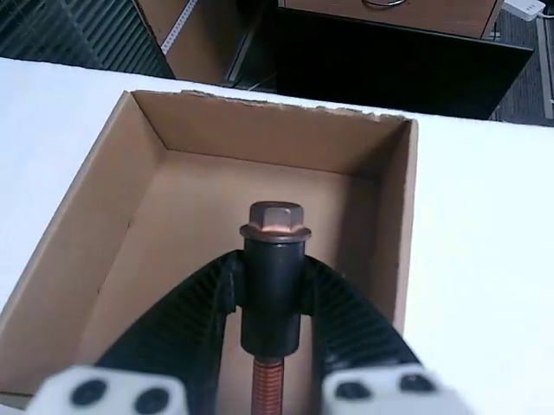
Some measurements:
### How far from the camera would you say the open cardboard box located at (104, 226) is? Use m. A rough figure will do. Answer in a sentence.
In this image, the depth of the open cardboard box located at (104, 226) is roughly 0.23 m.

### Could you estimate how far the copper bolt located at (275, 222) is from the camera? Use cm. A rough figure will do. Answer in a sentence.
The copper bolt located at (275, 222) appears at a camera distance of 12 cm.

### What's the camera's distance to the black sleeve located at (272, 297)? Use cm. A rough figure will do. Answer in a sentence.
The black sleeve located at (272, 297) is at a depth of 12 cm.

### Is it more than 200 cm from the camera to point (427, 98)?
no

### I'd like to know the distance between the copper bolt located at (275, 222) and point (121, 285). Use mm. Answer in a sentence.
The vector from the copper bolt located at (275, 222) to point (121, 285) has a length of 145 mm.

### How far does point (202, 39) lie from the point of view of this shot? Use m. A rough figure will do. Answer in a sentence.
From the lens, point (202, 39) is about 1.29 m away.

